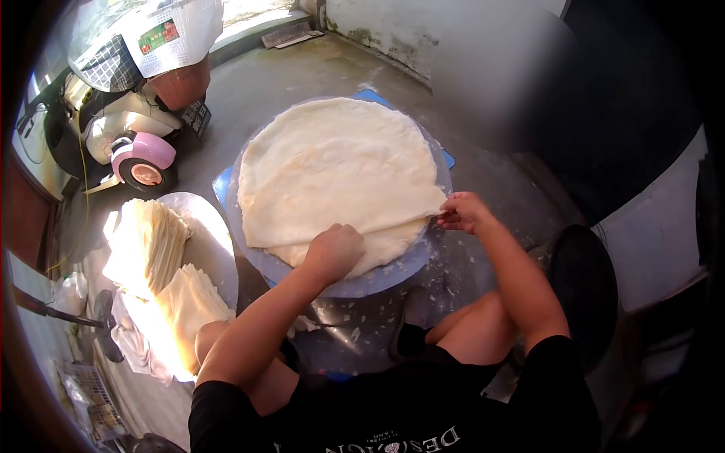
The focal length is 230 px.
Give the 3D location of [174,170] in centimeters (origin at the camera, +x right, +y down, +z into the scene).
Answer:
(-92.2, -21.7, 86.1)

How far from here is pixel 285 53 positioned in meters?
1.474

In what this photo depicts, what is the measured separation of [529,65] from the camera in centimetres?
80.2

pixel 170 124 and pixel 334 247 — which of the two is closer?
pixel 334 247

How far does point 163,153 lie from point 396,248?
1012 mm

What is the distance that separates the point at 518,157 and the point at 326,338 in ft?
4.359

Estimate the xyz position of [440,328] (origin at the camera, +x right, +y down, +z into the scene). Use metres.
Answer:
(0.192, 0.276, 0.491)

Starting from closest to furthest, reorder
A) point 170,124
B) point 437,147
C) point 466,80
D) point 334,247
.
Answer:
1. point 334,247
2. point 437,147
3. point 170,124
4. point 466,80

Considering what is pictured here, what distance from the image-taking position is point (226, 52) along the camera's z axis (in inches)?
51.95

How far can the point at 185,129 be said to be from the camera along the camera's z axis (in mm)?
862

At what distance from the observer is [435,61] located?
118.8 centimetres

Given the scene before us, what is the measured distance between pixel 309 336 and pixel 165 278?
0.486m

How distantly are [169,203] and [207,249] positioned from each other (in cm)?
26.8

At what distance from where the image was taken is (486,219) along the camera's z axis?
1.306 ft

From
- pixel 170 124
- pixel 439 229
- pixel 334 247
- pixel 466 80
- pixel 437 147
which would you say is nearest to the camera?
pixel 334 247

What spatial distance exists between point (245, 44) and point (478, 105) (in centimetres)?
187.4

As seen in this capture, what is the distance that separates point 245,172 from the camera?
0.545m

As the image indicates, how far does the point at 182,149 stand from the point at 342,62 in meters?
1.203

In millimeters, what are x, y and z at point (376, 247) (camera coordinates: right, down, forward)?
(32, 70, 484)

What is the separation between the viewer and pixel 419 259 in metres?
0.533

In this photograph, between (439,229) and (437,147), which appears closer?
(439,229)

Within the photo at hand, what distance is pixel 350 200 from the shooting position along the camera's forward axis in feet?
1.776
